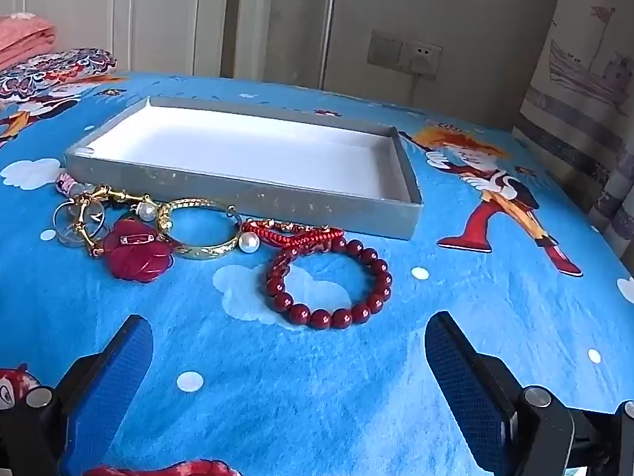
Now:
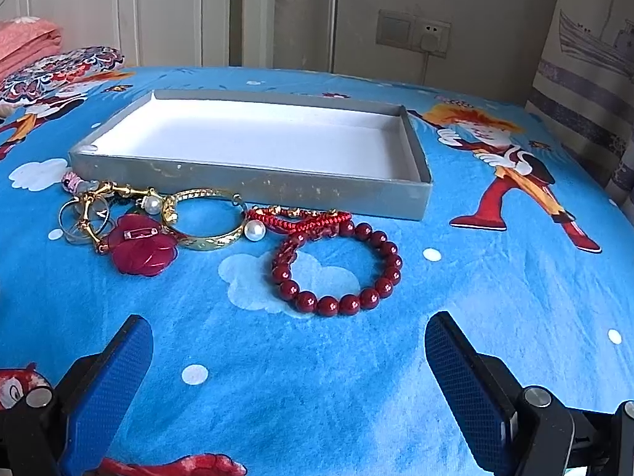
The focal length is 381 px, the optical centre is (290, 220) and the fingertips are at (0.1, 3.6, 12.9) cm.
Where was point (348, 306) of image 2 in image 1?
[340, 320]
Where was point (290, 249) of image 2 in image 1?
[284, 262]
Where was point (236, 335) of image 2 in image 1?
[230, 345]
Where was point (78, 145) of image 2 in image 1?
[74, 146]
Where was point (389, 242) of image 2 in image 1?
[380, 260]
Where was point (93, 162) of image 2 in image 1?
[89, 165]
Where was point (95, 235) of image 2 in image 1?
[90, 238]
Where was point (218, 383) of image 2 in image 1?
[212, 391]
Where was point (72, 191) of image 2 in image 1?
[66, 192]
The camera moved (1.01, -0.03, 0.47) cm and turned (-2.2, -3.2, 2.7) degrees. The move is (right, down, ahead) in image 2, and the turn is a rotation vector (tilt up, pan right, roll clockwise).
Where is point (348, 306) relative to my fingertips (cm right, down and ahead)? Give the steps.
Same point in image 1: (340, 320)
Lens distortion: small
With the camera's turn undone = (340, 320) rotated by (2.2, 3.2, -2.7) degrees = (366, 302)
Disparity in x = 366 - 348 = 18 px
Pixels from centre = 366 - 290 = 76 px
Depth = (focal length · move right - pixels from centre · move ahead) / disparity = (381 · 1.01 - 76 · 0.47) / 18 = (384.81 - 35.72) / 18 = 349.09 / 18 = 19.4 cm
Right of the camera = (x - centre x) · depth / focal length = (348 - 290) · 19.4 / 381 = 3.0 cm
Down from the camera = (y - centre y) · depth / focal length = (306 - 220) · 19.4 / 381 = 4.4 cm
From the fingertips = (right, down, depth) - fingertips = (3.0, 4.4, 19.4) - (0.1, 3.6, 12.9) = (2.9, 0.8, 6.5) cm
Between the fingers? no
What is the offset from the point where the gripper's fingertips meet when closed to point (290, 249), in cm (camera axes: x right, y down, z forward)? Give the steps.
Same point in image 1: (284, 262)
Lens distortion: small
With the camera's turn undone = (284, 262) rotated by (2.2, 3.2, -2.7) degrees = (307, 247)
Disparity in x = 307 - 290 = 17 px
Pixels from centre = 307 - 290 = 17 px
Depth = (focal length · move right - pixels from centre · move ahead) / disparity = (381 · 1.01 - 17 · 0.47) / 17 = (384.81 - 7.99) / 17 = 376.82 / 17 = 22.2 cm
Right of the camera = (x - centre x) · depth / focal length = (290 - 290) · 22.2 / 381 = 0.0 cm
Down from the camera = (y - centre y) · depth / focal length = (249 - 220) · 22.2 / 381 = 1.7 cm
From the fingertips = (right, down, depth) - fingertips = (0.0, 1.7, 22.2) - (0.1, 3.6, 12.9) = (-0.1, -1.9, 9.3) cm
Between the fingers? no
